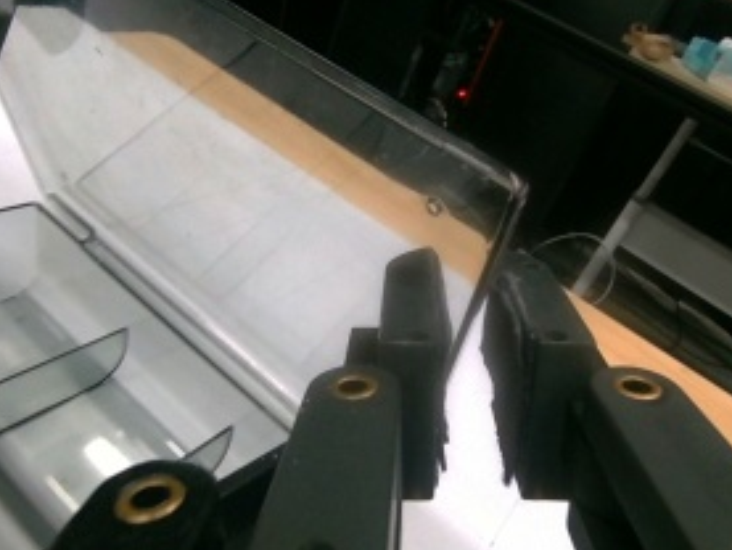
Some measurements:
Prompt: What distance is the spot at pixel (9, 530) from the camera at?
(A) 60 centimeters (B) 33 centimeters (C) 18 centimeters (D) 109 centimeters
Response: C

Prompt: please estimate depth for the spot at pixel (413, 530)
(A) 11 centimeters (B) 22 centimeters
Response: B

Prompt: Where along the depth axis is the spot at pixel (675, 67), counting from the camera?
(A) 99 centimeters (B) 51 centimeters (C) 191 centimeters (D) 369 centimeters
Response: A

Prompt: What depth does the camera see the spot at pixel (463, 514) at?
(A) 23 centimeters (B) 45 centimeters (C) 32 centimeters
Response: A

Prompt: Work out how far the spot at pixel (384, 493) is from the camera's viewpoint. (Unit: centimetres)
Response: 6 centimeters

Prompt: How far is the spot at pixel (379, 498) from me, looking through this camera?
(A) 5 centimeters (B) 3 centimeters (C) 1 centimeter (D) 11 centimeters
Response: A

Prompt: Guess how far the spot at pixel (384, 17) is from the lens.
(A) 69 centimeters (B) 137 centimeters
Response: B

